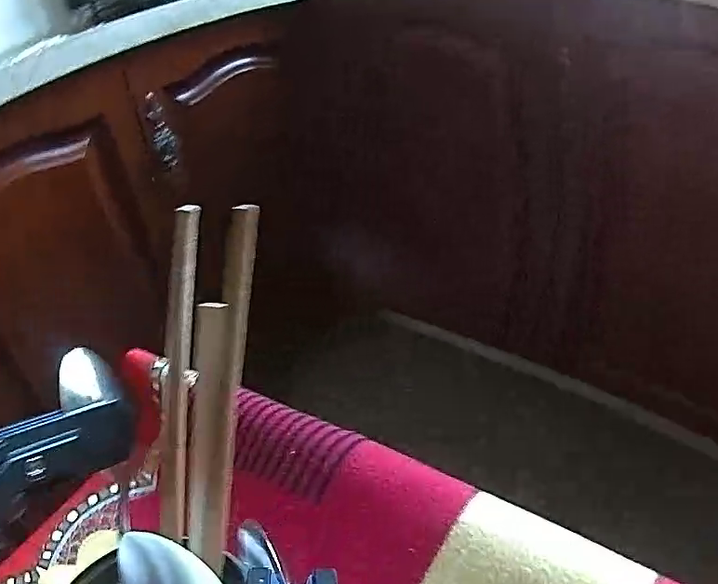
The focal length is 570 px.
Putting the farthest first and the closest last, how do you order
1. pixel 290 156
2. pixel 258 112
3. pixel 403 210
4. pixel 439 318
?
pixel 439 318 > pixel 403 210 > pixel 290 156 > pixel 258 112

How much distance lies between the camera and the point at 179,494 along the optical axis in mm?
156

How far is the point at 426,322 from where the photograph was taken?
121.5 centimetres

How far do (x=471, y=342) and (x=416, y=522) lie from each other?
95.2 cm

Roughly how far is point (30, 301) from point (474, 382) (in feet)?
2.647

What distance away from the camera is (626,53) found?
0.672 meters

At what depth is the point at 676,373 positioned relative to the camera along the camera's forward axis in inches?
33.70

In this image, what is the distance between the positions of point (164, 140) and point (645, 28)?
67.5cm

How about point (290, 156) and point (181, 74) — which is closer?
point (181, 74)

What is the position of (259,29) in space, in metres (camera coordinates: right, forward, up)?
(-0.144, 0.872, 0.443)

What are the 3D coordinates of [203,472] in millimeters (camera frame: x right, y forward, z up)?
(-44, 153, -51)

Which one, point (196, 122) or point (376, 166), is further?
point (376, 166)

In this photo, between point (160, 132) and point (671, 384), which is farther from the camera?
point (671, 384)

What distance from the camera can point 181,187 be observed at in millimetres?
830

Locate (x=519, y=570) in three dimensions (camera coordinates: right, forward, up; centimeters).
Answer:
(7.3, 22.2, -11.6)

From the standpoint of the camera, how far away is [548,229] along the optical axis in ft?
2.970

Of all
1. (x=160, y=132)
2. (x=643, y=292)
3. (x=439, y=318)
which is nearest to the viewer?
(x=160, y=132)

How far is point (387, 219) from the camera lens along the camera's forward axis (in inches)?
44.07

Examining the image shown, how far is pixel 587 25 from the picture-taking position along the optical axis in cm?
68.5

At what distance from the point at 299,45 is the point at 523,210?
469 mm

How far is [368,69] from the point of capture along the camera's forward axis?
0.954 m

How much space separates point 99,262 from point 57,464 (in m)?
0.679

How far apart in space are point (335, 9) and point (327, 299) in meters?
0.580
